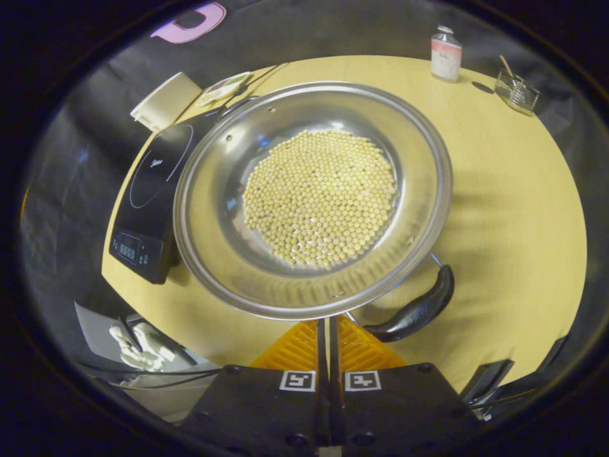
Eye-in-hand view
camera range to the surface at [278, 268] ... 9 in
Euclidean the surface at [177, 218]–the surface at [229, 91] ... 19 in
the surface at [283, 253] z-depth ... 9 in
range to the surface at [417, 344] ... 6 in
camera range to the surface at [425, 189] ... 6 in
